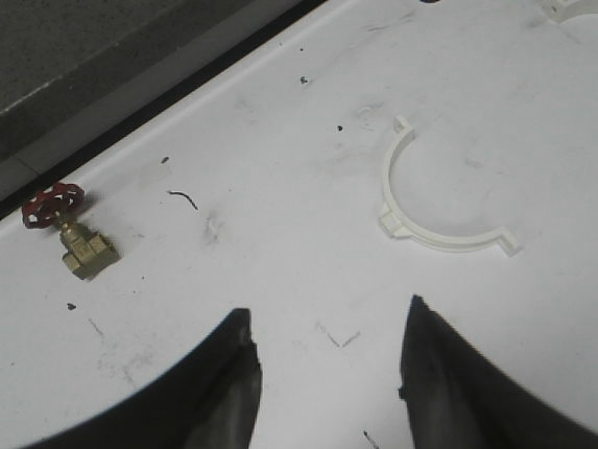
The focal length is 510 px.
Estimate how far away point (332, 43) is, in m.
0.495
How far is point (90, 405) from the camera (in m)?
0.388
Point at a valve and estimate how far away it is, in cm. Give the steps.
Pixel: (91, 253)
Endpoints: (43, 191), (98, 272)
Apparent size = √((98 - 43)² + (272 - 191)²) = 98 px
Actual size ≈ 7.6 cm
Depth = focal length · actual size / apparent size = 510 · 7.6 / 98 = 39.6 cm
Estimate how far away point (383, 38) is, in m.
0.492
